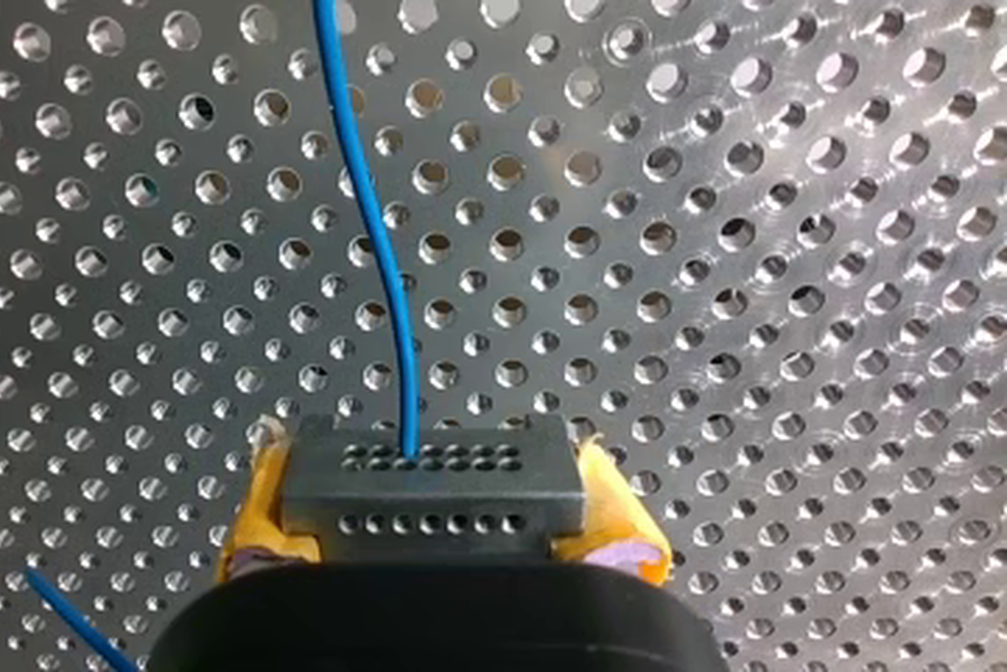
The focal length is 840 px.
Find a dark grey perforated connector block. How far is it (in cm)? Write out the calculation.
Position in the image: (474, 502)
Edge pixels: (283, 490), (580, 490)
Size in the image = 580 - 283 = 297 px
Physical size ≈ 3.9 cm
Distance = focal length * physical size / size in the image = 840 * 3.9 / 297 = 11.0 cm
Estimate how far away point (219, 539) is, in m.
0.293
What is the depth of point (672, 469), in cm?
26.1
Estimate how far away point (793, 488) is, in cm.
26.1
